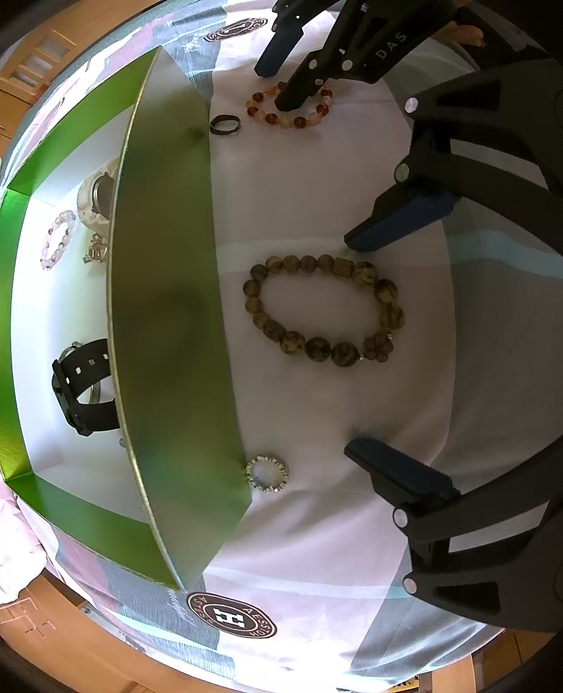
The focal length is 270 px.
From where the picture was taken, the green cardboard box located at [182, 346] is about 9.2 cm away.
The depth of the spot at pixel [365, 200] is 11.1 cm.
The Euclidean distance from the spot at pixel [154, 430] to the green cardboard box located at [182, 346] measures 3.3 cm.
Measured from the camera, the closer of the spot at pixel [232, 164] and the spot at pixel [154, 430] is the spot at pixel [154, 430].
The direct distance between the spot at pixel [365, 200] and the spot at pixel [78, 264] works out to 20.9 cm.
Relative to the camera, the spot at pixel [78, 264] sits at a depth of 16.4 cm.
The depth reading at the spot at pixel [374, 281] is 11.0 cm.
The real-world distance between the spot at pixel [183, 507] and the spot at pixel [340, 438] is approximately 7.4 cm.
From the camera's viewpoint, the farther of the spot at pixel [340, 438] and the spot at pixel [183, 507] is the spot at pixel [340, 438].
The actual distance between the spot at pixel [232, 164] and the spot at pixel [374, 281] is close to 10.5 cm.
